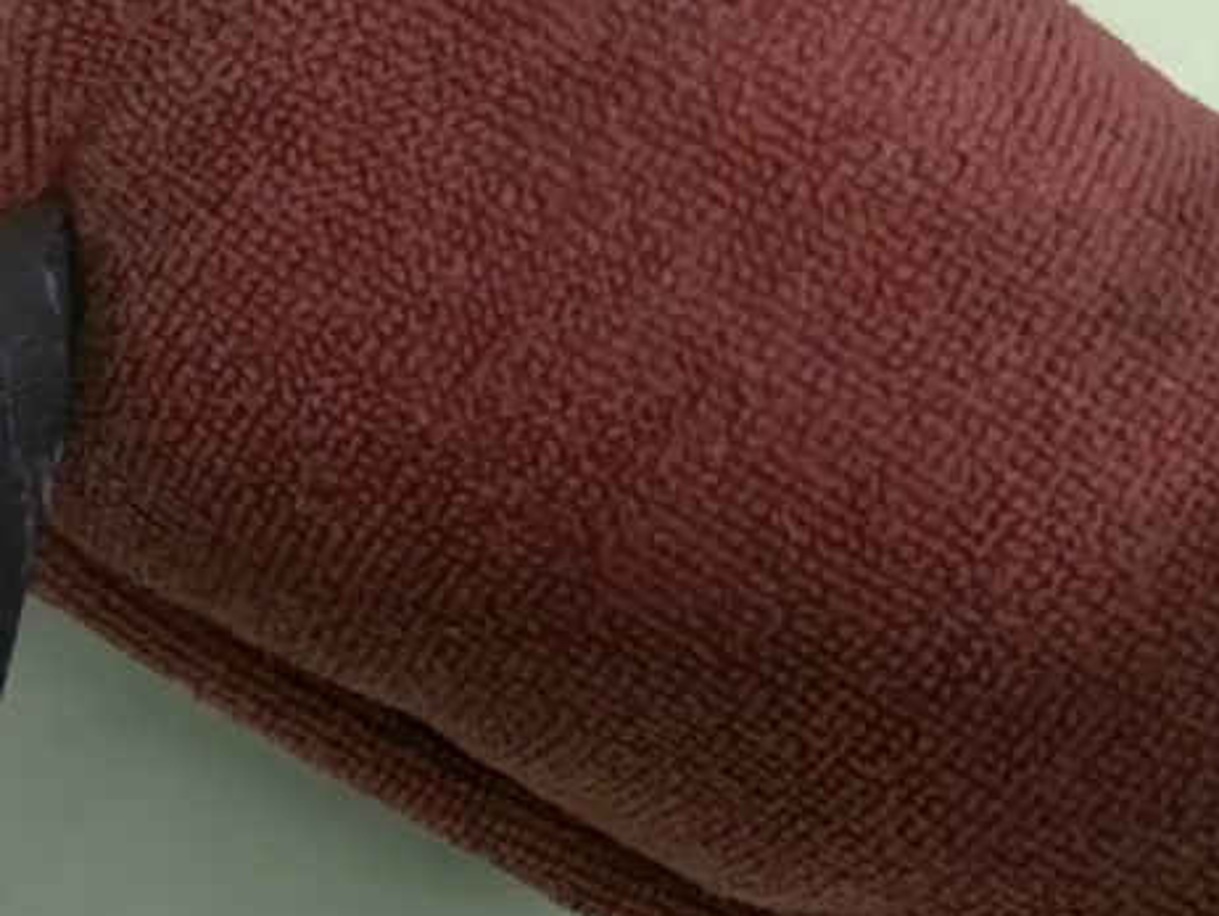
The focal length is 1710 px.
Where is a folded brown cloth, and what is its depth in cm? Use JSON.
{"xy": [697, 423], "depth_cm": 10.6}
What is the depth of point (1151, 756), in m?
0.11
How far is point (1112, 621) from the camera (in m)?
0.11
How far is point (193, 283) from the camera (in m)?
0.11
